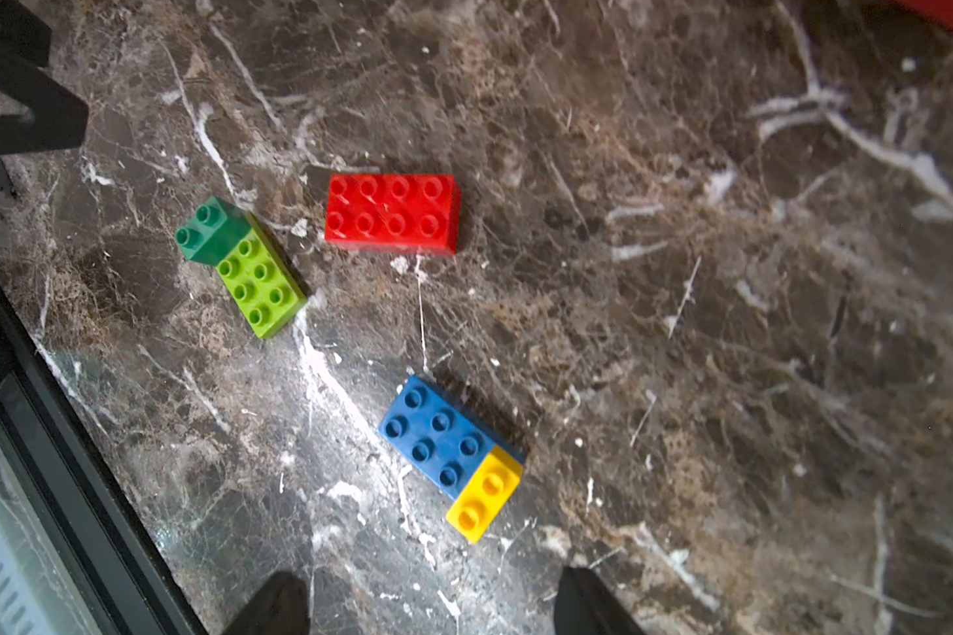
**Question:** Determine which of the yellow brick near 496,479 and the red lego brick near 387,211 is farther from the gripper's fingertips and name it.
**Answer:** red lego brick

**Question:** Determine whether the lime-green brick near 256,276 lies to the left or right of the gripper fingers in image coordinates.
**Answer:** left

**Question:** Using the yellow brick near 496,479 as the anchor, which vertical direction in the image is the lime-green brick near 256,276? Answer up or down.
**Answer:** up

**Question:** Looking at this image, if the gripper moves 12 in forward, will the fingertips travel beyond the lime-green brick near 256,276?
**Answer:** yes

